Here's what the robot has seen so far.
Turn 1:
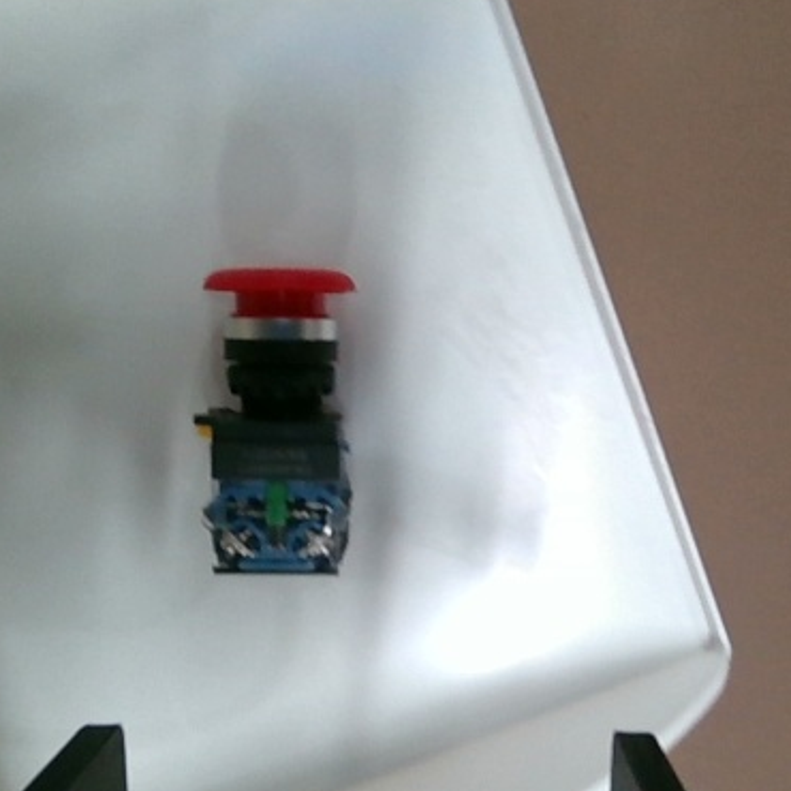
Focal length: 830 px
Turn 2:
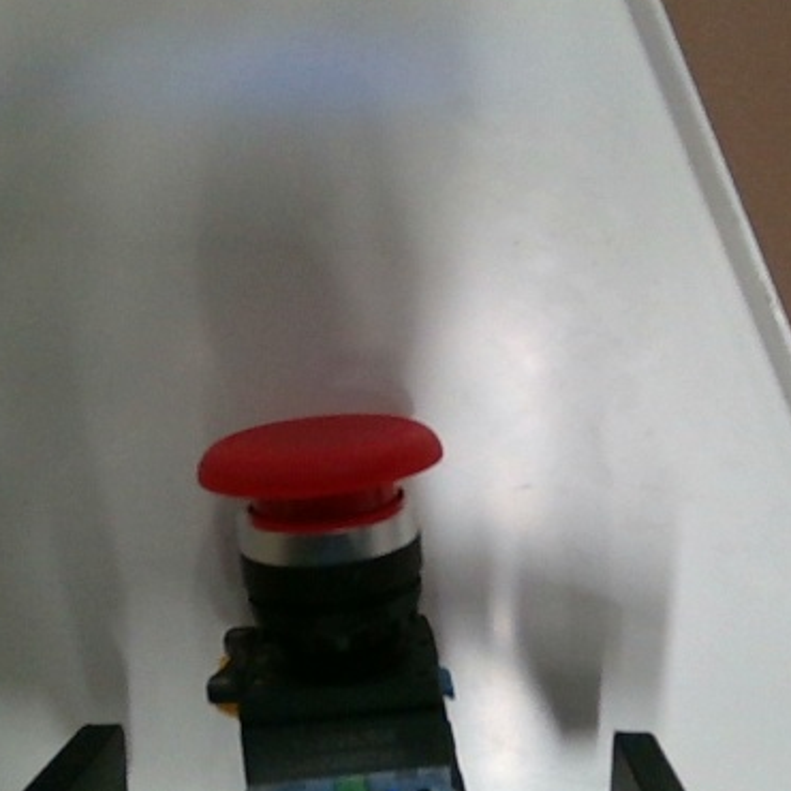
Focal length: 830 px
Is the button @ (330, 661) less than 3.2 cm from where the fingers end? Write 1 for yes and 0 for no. 0
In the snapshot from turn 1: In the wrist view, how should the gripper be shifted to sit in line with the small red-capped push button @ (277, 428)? left 2.7 cm, up 6.0 cm
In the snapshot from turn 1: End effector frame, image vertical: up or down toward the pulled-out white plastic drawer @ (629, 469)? up
